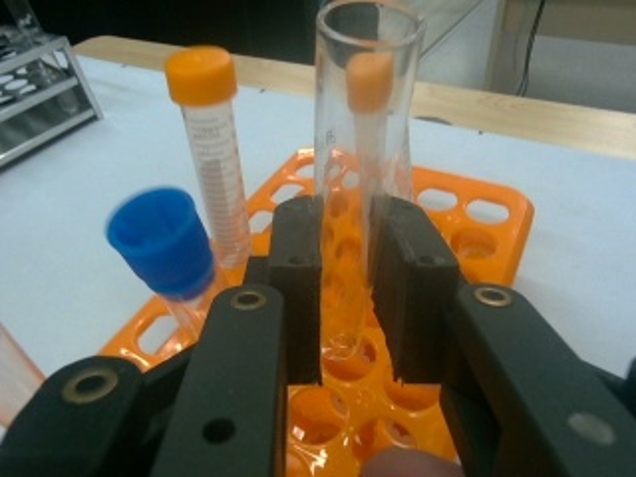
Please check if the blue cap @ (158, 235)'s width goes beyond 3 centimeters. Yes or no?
No.
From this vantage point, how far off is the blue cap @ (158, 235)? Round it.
8 centimeters.
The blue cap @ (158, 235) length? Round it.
2 centimeters.
